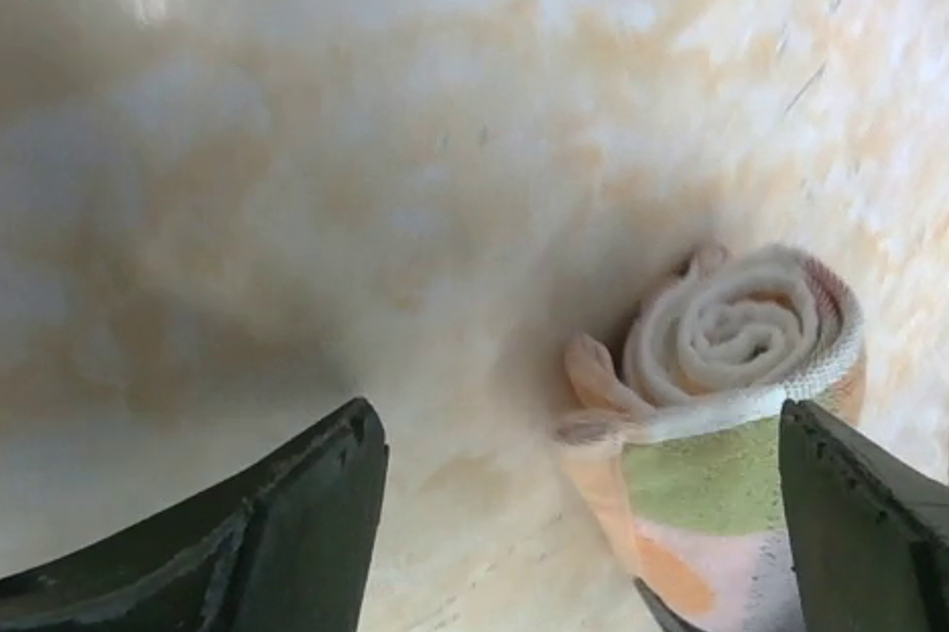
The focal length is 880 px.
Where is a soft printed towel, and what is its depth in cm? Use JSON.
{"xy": [746, 330], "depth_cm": 18.1}
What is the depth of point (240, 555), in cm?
8.7
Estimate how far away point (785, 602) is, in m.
0.200
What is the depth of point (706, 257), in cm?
22.0
